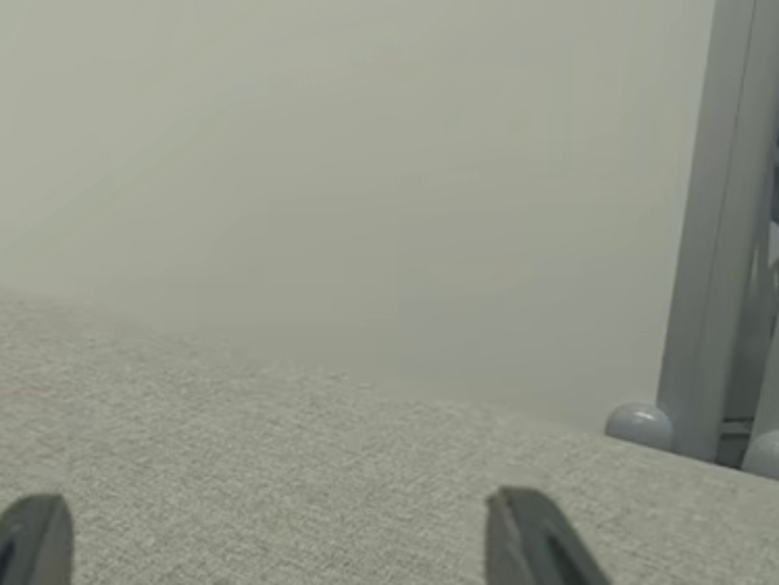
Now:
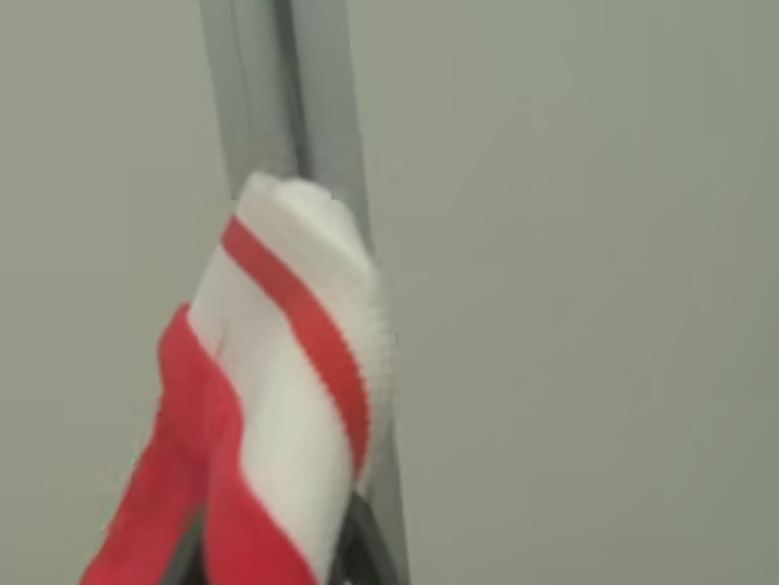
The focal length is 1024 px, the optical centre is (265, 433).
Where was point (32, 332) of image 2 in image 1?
out of view
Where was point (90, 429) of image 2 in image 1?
out of view
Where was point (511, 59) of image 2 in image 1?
out of view
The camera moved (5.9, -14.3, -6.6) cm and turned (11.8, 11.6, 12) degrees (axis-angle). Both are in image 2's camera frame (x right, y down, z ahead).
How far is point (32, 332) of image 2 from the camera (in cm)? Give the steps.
Match in image 1: out of view, so can't triangulate
Depth by eye ≈ 62.1 cm
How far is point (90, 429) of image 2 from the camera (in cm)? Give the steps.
Match in image 1: out of view, so can't triangulate
Depth by eye ≈ 63.2 cm
